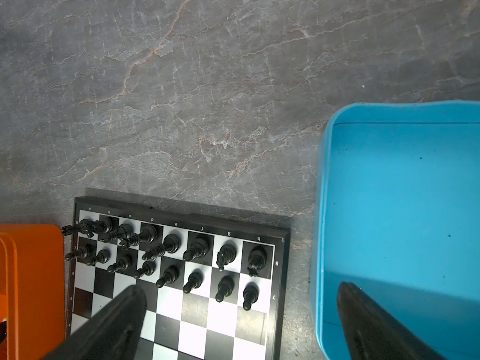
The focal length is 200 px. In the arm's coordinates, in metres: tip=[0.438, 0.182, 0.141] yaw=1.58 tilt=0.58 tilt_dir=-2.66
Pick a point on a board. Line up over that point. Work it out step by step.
Board: at (193, 326)
Where the gripper would land: (270, 238)
Offset right in the image ≈ -0.084 m
Offset up in the image ≈ -0.095 m
Image right, in the arm's axes = (cos(yaw), sin(yaw)) = (cos(1.58), sin(1.58)) = (-0.009, 1.000)
Image up, in the arm's axes = (-sin(yaw), cos(yaw)) = (-1.000, -0.009)
Move = offset right * image right + offset up * image up = -0.084 * (-0.009, 1.000) + (-0.095) * (-1.000, -0.009) = (0.096, -0.083) m
New position = tip + move = (0.438, 0.182) + (0.096, -0.083) = (0.534, 0.099) m
Distance to move = sqrt(0.096^2 + (-0.083)^2) = 0.127 m
Lined up before moving (within 0.02 m)? 0.127 >= 0.02, so no
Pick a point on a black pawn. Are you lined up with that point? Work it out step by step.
Black pawn: at (226, 285)
Where the gripper would land: (270, 238)
Offset right in the image ≈ -0.044 m
Offset up in the image ≈ -0.046 m
Image right, in the arm's axes = (cos(yaw), sin(yaw)) = (cos(1.58), sin(1.58)) = (-0.009, 1.000)
Image up, in the arm's axes = (-sin(yaw), cos(yaw)) = (-1.000, -0.009)
Move = offset right * image right + offset up * image up = -0.044 * (-0.009, 1.000) + (-0.046) * (-1.000, -0.009) = (0.046, -0.044) m
New position = tip + move = (0.438, 0.182) + (0.046, -0.044) = (0.484, 0.138) m
Distance to move = sqrt(0.046^2 + (-0.044)^2) = 0.064 m
Lined up (within 0.02 m)? 0.064 >= 0.02, so no
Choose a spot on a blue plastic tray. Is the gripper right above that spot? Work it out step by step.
Blue plastic tray: at (425, 203)
Where the gripper would land: (270, 238)
Offset right in the image ≈ 0.137 m
Offset up in the image ≈ 0.034 m
Image right, in the arm's axes = (cos(yaw), sin(yaw)) = (cos(1.58), sin(1.58)) = (-0.009, 1.000)
Image up, in the arm's axes = (-sin(yaw), cos(yaw)) = (-1.000, -0.009)
Move = offset right * image right + offset up * image up = 0.137 * (-0.009, 1.000) + 0.034 * (-1.000, -0.009) = (-0.035, 0.137) m
New position = tip + move = (0.438, 0.182) + (-0.035, 0.137) = (0.403, 0.319) m
Distance to move = sqrt((-0.035)^2 + 0.137^2) = 0.141 m
Lined up (within 0.02 m)? 0.141 >= 0.02, so no
